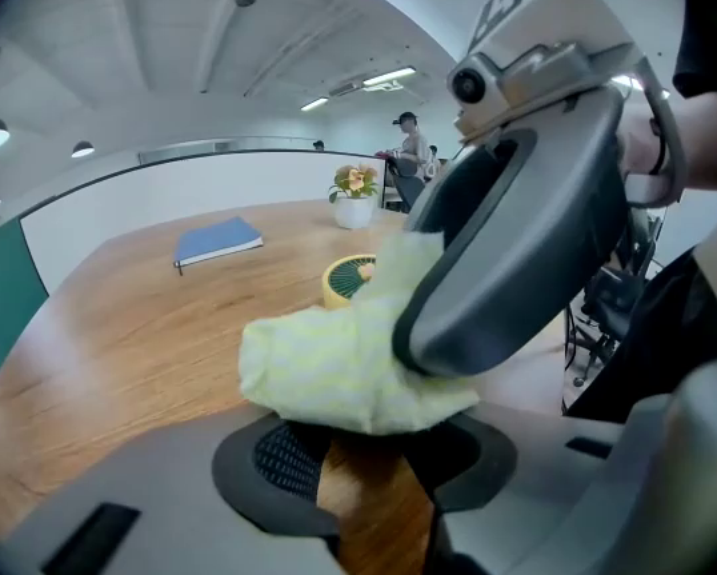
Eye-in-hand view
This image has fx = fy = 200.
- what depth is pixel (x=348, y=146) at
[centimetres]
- 477.1 cm.
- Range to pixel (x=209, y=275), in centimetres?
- 23.5 cm.
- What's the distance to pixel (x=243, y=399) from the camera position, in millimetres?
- 105 mm.
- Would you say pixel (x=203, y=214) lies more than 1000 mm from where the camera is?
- Nope.
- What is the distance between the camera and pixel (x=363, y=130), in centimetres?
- 443.7 cm.
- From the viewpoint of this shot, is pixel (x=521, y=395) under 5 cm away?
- Nope.
